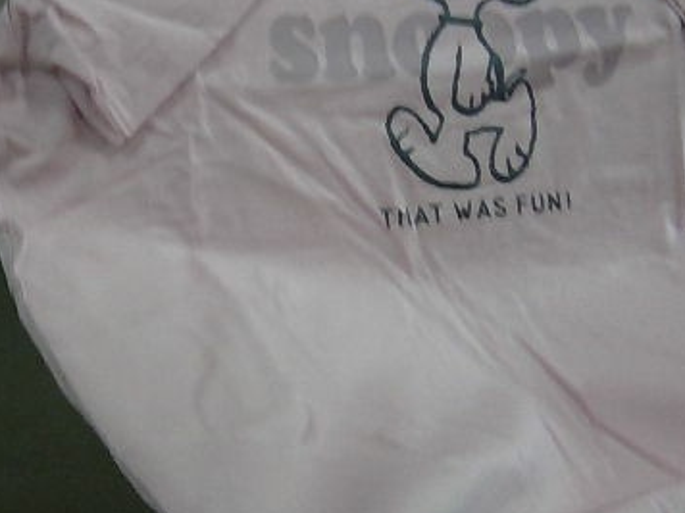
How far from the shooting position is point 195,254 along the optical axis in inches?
16.54

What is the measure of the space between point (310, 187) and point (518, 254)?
123mm

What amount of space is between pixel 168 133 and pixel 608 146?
9.69 inches

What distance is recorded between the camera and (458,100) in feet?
1.582

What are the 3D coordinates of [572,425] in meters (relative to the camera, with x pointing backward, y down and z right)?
(-0.478, 0.087, 0.117)

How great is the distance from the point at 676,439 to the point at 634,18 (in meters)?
0.230

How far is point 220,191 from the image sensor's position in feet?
1.416

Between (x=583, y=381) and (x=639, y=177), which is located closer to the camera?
(x=583, y=381)

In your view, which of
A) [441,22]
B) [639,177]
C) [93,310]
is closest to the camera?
[93,310]

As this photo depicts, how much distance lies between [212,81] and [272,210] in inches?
2.73

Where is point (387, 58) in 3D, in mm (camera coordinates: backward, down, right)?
(-467, -102, 23)

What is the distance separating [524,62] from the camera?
495 millimetres

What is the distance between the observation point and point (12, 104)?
1.325 ft

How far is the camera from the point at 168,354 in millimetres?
368

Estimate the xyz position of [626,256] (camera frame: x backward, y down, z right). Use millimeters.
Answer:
(-519, 0, 156)

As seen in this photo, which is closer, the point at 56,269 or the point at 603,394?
the point at 56,269

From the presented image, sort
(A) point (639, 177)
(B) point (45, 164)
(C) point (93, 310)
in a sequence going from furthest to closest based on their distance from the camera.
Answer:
(A) point (639, 177) > (B) point (45, 164) > (C) point (93, 310)

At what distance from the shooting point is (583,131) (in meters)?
0.509

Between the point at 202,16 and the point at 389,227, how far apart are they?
5.58 inches

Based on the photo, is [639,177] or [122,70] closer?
[122,70]

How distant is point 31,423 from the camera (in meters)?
0.406

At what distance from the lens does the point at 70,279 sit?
38.8 cm

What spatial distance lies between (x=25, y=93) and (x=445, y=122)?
0.702 ft
